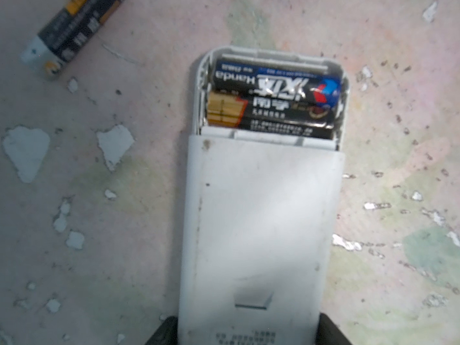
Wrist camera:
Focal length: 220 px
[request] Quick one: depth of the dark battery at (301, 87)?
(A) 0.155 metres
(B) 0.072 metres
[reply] (B) 0.072 metres
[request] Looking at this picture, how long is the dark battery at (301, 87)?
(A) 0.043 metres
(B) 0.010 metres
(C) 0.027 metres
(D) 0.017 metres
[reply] (A) 0.043 metres
